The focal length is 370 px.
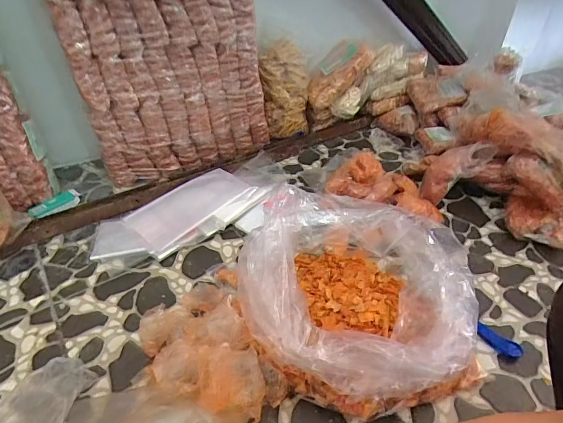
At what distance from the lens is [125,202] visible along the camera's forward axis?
87.9 centimetres

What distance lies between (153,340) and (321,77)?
0.775 meters

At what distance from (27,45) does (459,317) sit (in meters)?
1.043

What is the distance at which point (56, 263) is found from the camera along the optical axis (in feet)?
2.523

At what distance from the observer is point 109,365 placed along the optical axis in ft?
2.036

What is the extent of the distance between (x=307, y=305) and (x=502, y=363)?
1.125ft

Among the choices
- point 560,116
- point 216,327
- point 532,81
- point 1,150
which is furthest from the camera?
point 532,81

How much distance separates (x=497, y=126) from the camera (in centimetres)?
82.9

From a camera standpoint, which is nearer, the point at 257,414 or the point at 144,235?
the point at 257,414

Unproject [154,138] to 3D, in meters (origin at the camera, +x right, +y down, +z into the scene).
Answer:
(-0.312, -0.179, 0.914)

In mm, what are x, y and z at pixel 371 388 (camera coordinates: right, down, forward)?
(126, 246, 520)

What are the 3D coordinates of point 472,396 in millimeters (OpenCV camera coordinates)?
(303, 293, 590)

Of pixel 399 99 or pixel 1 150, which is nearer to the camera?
pixel 1 150

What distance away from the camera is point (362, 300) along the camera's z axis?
61.3cm

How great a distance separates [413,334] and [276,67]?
2.375ft

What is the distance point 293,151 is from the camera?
1.073m

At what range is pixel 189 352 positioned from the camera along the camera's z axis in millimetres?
567

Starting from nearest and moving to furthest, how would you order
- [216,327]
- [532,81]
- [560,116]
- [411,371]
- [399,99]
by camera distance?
1. [411,371]
2. [216,327]
3. [560,116]
4. [399,99]
5. [532,81]

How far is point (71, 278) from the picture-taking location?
2.432 ft

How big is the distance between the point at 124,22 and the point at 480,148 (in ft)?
2.668

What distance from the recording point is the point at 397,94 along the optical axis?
1107 mm

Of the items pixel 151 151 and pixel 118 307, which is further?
pixel 151 151
